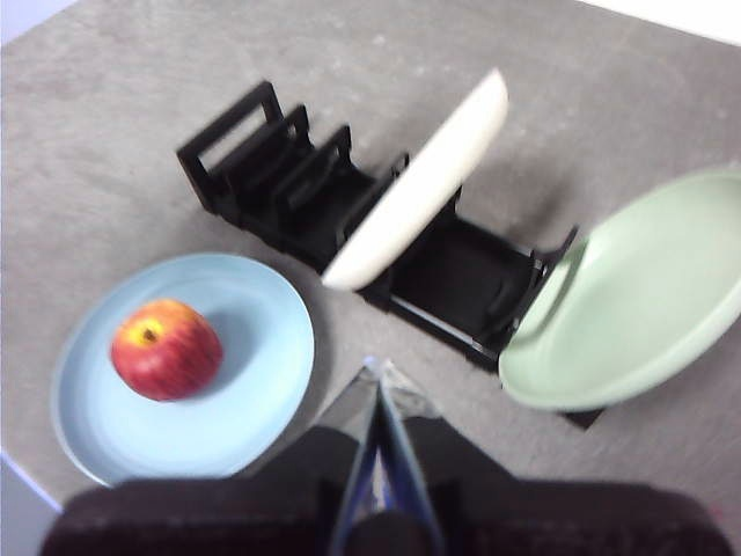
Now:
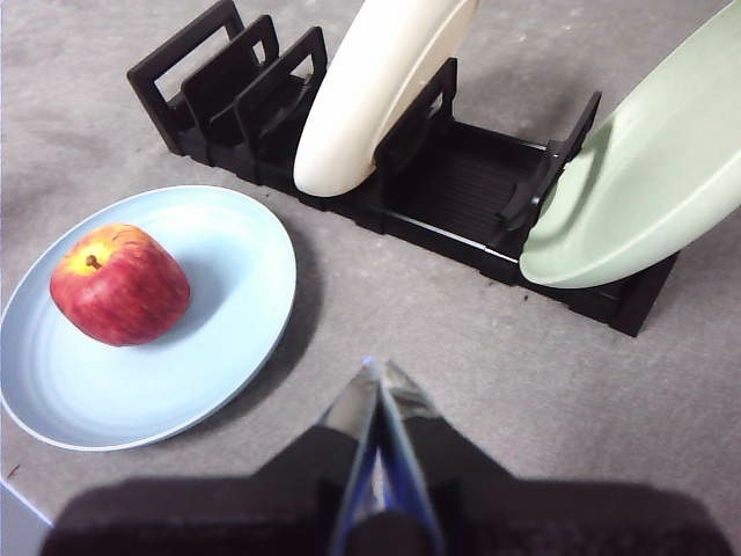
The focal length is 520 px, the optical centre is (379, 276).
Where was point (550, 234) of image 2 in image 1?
[526, 334]
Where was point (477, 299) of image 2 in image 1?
[462, 382]
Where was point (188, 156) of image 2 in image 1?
[220, 217]
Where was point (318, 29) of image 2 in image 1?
[347, 127]
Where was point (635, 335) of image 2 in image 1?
[586, 427]
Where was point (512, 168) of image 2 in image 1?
[501, 263]
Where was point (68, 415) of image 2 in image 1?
[117, 456]
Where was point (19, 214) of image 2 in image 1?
[66, 257]
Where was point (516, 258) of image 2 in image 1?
[497, 358]
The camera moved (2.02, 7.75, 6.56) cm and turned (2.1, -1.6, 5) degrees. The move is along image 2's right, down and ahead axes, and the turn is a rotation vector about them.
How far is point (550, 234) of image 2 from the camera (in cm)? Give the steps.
Match in image 1: (526, 334)
Lens distortion: small
Without the rotation = (526, 334) rotated by (-2.1, 1.6, -5) degrees = (548, 340)
Disparity in y = 340 - 234 = 106 px
Pixels from centre = 340 - 276 = 64 px
Depth = (focal length × move down - pixels from centre × move ahead) / disparity = (520 × 7.75 - 64 × 6.56) / 106 = (4030 - 419.84) / 106 = 3610.16 / 106 = 34.1 cm
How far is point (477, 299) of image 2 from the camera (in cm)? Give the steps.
Match in image 1: (462, 382)
Lens distortion: small
Without the rotation = (462, 382) rotated by (-2.1, 1.6, -5) degrees = (488, 394)
Disparity in y = 394 - 299 = 95 px
Pixels from centre = 394 - 276 = 118 px
Depth = (focal length × move down - pixels from centre × move ahead) / disparity = (520 × 7.75 - 118 × 6.56) / 95 = (4030 - 774.08) / 95 = 3255.92 / 95 = 34.3 cm
